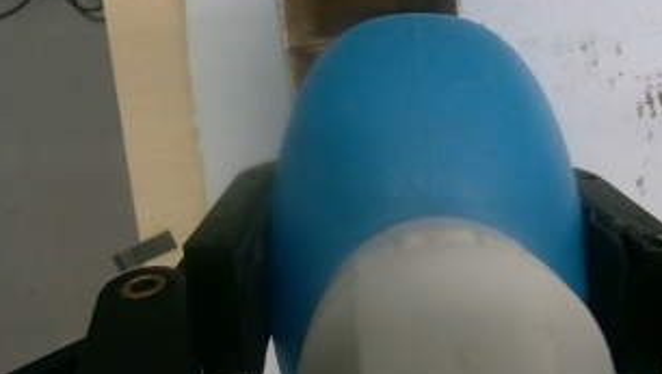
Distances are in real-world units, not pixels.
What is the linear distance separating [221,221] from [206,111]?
409 millimetres

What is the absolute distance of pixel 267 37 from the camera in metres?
0.451

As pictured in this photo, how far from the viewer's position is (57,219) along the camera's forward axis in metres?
1.261

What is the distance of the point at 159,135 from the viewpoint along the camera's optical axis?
0.492 meters

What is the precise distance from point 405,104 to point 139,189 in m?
0.476

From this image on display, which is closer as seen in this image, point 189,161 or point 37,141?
point 189,161

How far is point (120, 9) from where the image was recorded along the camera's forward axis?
482 mm

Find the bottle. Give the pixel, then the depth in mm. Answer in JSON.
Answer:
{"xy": [418, 150], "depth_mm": 75}

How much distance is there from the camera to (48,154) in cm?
124.3

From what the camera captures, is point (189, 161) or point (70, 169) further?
point (70, 169)

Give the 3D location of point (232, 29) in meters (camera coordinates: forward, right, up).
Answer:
(0.455, -0.094, 0.153)

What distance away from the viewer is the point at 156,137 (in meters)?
0.493

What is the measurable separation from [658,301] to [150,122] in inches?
19.29

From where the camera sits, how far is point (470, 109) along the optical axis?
79 millimetres

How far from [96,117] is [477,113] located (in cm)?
129.9

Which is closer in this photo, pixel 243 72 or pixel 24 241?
pixel 243 72

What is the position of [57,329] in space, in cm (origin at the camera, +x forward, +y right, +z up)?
(130.2, -71.1, -37.1)

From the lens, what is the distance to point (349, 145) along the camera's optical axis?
0.079 metres
